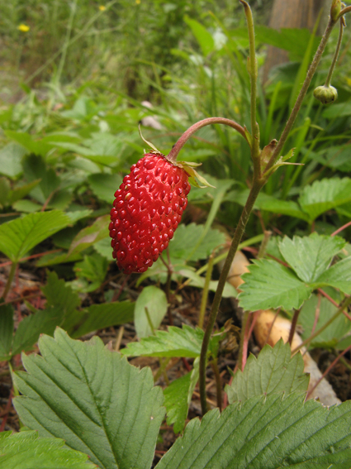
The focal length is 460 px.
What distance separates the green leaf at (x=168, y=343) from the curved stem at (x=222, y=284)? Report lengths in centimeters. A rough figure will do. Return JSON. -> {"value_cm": 2}
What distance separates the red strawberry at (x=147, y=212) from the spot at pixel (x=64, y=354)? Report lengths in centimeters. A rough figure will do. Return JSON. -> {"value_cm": 3}
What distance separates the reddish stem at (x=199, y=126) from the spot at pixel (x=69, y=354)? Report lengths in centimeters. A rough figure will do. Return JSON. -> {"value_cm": 5}
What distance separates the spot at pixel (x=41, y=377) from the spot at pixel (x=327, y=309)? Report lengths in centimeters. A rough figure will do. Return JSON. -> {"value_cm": 9}
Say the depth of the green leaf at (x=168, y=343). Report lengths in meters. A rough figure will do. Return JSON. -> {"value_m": 0.10}
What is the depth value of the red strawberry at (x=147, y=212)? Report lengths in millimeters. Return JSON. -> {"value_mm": 80}
